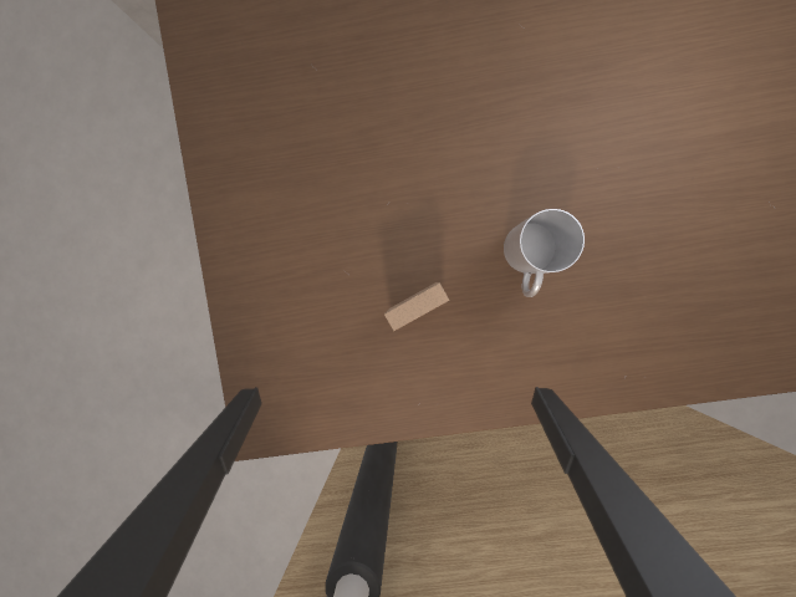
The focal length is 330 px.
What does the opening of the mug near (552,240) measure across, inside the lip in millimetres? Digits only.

77

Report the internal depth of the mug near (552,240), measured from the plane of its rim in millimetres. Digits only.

82

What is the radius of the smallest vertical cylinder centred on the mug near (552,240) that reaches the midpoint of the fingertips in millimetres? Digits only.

206

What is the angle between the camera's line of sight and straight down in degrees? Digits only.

4

